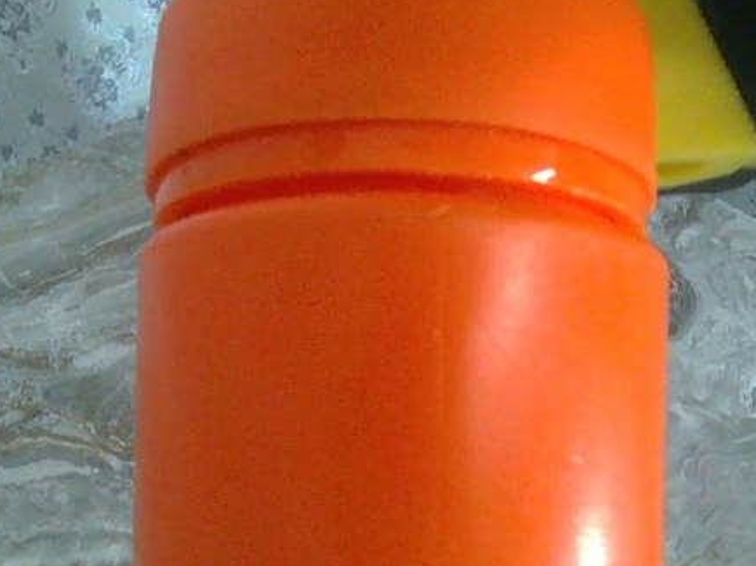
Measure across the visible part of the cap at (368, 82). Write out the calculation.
Physical size ≈ 4.7 cm
Edge pixels: (153, 74), (653, 94)
Size in pixels = √((653 - 153)² + (94 - 74)²) = 500 px
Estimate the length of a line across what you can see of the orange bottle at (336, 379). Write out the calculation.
Physical size ≈ 4.9 cm
Edge pixels: (140, 374), (667, 388)
Size in pixels = √((667 - 140)² + (388 - 374)²) = 527 px
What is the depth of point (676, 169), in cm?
11.2
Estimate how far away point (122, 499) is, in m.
0.330
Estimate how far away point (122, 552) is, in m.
0.312
